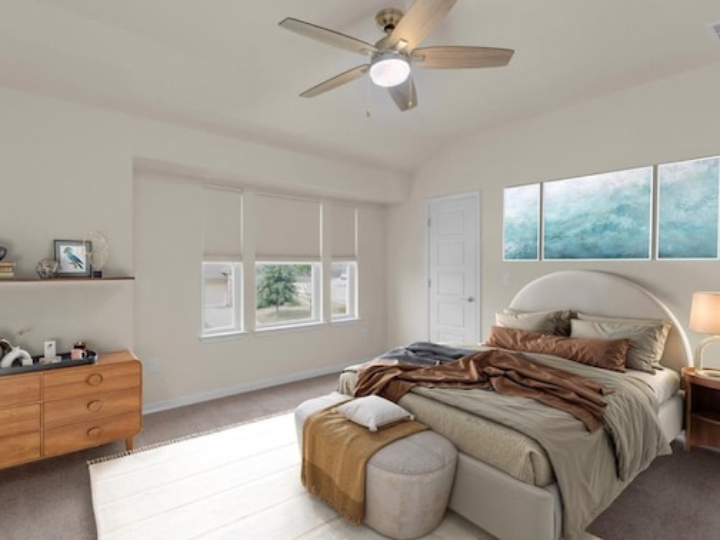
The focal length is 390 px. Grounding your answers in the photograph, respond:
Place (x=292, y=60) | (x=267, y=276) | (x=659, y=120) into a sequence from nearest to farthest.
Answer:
(x=292, y=60) → (x=659, y=120) → (x=267, y=276)

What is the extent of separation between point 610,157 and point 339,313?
3.52m

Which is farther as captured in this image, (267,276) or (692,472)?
(267,276)

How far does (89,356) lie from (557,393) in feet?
10.5

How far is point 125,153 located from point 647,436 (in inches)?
173

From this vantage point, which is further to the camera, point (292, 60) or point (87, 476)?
point (292, 60)

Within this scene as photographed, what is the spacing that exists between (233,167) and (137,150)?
888 mm

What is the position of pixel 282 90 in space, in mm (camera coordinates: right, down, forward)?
(-709, -1598, 3425)

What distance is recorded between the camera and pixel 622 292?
366cm

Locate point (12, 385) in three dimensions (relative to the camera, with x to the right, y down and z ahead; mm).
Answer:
(-2258, 746, 2321)

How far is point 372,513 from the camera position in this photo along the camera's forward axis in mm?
2033

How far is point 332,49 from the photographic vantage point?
9.71 ft

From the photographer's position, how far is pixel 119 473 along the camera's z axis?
2.48m

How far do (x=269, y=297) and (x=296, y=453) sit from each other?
2.19 m

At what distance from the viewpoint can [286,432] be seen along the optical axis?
126 inches

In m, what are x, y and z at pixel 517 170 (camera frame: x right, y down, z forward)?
(1.73, -1.10, 4.51)

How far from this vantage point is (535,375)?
2.68 meters

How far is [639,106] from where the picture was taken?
3714 mm

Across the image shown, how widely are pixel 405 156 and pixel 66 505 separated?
15.5 feet

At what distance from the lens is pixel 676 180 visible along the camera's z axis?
3.56m

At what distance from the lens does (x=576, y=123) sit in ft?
13.4

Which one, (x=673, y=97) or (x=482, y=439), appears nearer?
(x=482, y=439)

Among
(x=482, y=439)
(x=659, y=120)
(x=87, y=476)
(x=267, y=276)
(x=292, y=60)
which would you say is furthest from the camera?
(x=267, y=276)
